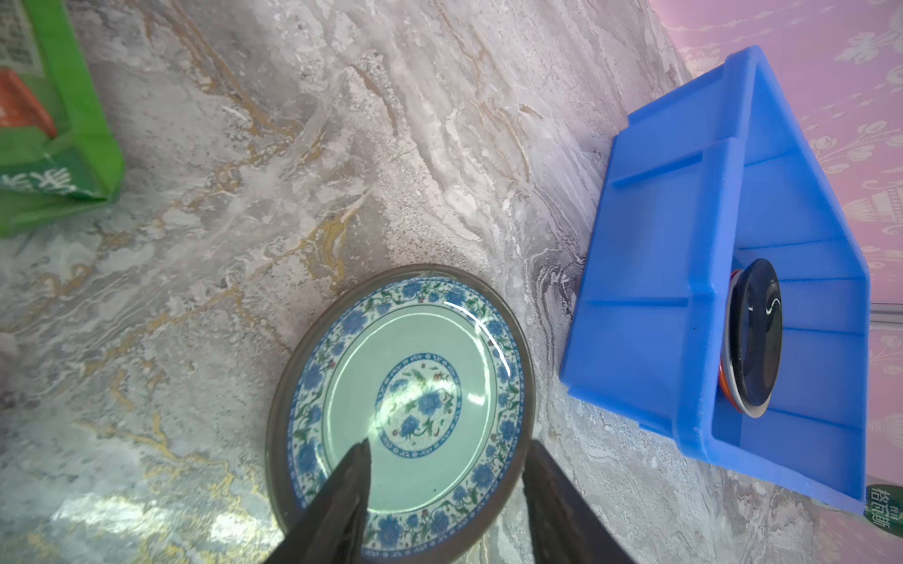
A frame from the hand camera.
How far is the teal-patterned plate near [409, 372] beyond where the jaws currently end, along the gripper axis (mm)? Roughly is fine.
Answer:
77
From the tips of the fingers, how far forward along the approach axis is the blue plastic bin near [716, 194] (mm)? Roughly is fine.
Answer:
110
Sideways move to line up with the teal-patterned plate, please. [mm] Roughly is fine. Use signs: + is right.
Answer:
-20
What lateral offset do the fingertips have to make up to be aligned with the blue plastic bin (mm)? Roughly is fine. Positive means right.
Answer:
+148
Is moving up or moving down in the wrist cam view what aims the gripper at the blue plastic bin?
Answer:
up
